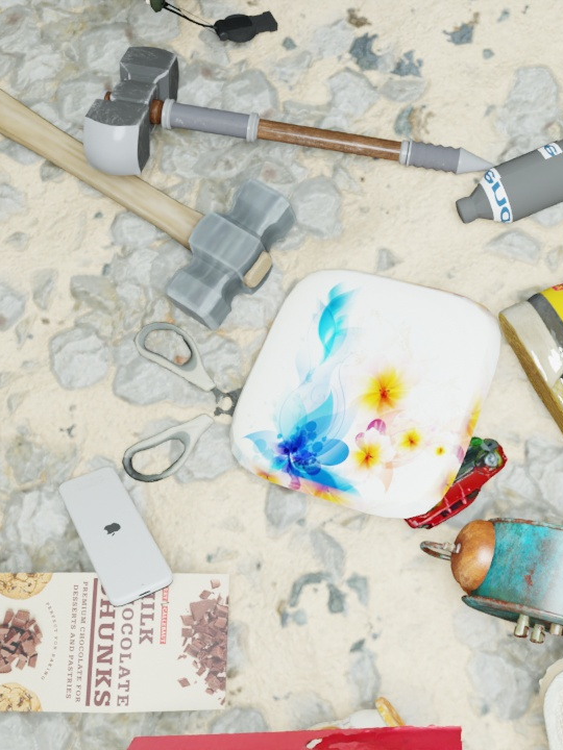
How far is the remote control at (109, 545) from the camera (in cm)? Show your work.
Opposite edges: (88, 473), (144, 597)
Physical size parallel to the image plane ≈ 10.0 cm
Size in the image = sqrt((144 - 88)^2 + (597 - 473)^2) = 136 px
Focal length ≈ 960 px
Distance = focal length * physical size / size in the image = 960 * 10.0 / 136 = 70.6 cm
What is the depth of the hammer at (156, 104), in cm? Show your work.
Opposite edges: (87, 160), (489, 163)
Physical size parallel to the image plane ≈ 32.6 cm
Size in the image = sqrt((489 - 87)^2 + (163 - 160)^2) = 402 px
Distance = focal length * physical size / size in the image = 960 * 32.6 / 402 = 77.9 cm
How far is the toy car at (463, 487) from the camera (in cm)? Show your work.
Opposite edges: (496, 441), (425, 529)
Physical size parallel to the image plane ≈ 8.4 cm
Size in the image = sqrt((496 - 425)^2 + (529 - 441)^2) = 113 px
Distance = focal length * physical size / size in the image = 960 * 8.4 / 113 = 71.4 cm
